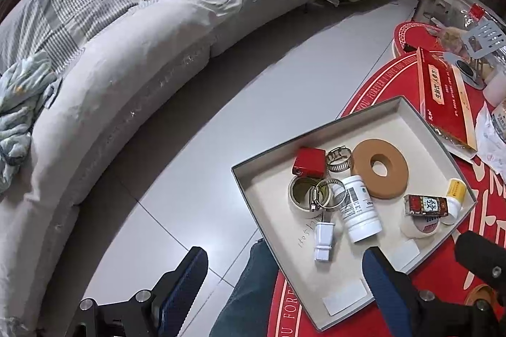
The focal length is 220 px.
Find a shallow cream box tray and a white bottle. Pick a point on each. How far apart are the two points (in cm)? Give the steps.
Shallow cream box tray: at (264, 176), depth ≈ 28.4 cm
White bottle: at (359, 215), depth ≈ 22.5 cm
Gap in the image plane ≈ 11.3 cm
Depth gap = 28.4 − 22.5 = 5.9 cm
Total distance = √(gap in the image plane² + depth gap²) = √(11.3² + 5.9²) = 12.7 cm
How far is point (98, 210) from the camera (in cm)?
70.5
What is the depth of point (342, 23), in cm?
114.4
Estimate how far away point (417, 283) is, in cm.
23.7
